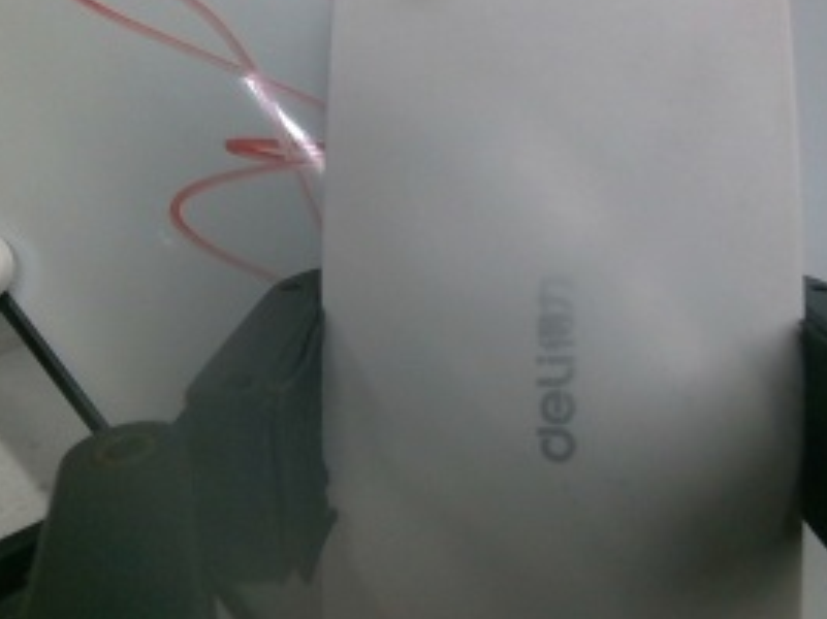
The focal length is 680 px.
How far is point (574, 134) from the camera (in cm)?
8.1
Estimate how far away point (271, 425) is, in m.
0.065
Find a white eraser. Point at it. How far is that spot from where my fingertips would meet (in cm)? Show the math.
Where the fingertips would meet: pixel (538, 311), depth ≈ 11.2 cm
White eraser: pixel (559, 258), depth ≈ 7.8 cm
Ahead = object depth - fingertip depth = 7.8 - 11.2 = -3.4 cm
Right of the fingertips ≈ 0.0 cm
Down from the fingertips ≈ -0.8 cm
Total distance = √(ahead² + right² + down²) = √((-3.4)² + 0.0² + (-0.8)²) = 3.5 cm
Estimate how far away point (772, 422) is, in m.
0.078
